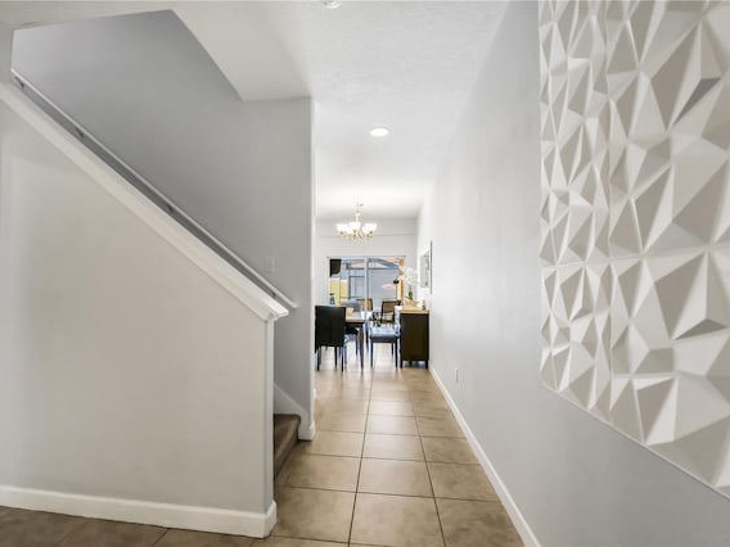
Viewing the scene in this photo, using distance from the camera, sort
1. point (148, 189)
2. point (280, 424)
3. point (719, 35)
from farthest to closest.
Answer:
1. point (148, 189)
2. point (280, 424)
3. point (719, 35)

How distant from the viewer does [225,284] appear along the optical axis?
1.72 m

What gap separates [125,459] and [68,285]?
3.06 feet

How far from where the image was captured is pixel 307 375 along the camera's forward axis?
2747 mm

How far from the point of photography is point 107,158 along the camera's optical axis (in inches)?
120

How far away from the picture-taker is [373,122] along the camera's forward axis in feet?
10.7

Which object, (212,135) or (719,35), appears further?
(212,135)

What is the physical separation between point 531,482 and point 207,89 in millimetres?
3411

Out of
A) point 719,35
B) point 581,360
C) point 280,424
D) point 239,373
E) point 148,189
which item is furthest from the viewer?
point 148,189

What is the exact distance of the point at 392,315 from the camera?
23.1 feet

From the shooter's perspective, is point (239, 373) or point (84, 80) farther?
point (84, 80)

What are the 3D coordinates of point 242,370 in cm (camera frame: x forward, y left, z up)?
(171, 59, -47)

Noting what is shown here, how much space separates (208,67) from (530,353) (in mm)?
3128

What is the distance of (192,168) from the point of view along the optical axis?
2930mm

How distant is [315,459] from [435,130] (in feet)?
9.73

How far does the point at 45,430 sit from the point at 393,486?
1913 mm

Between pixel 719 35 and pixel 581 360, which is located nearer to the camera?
pixel 719 35

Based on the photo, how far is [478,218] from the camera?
2.50 m

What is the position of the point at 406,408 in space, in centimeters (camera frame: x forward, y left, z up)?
(347, -40, -130)

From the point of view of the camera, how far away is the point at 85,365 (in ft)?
5.88

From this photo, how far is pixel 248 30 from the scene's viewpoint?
1984 mm

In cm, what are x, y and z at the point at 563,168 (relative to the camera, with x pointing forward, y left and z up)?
(117, -63, 33)

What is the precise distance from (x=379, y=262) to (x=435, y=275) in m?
4.52
